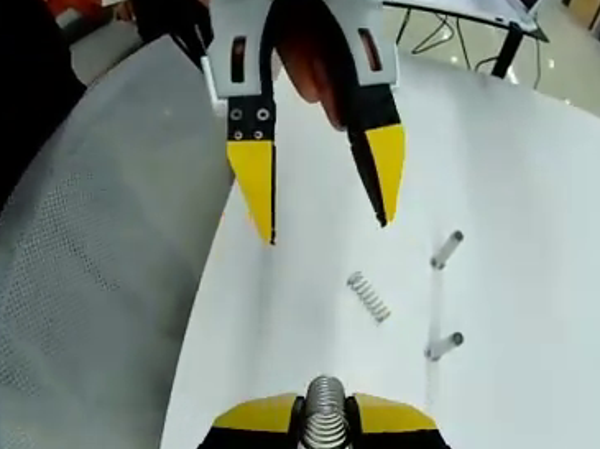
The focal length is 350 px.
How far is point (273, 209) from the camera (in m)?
0.160
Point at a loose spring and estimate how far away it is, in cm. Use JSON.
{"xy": [369, 296], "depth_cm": 32.2}
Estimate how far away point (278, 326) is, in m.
0.307
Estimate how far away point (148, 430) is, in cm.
28.2
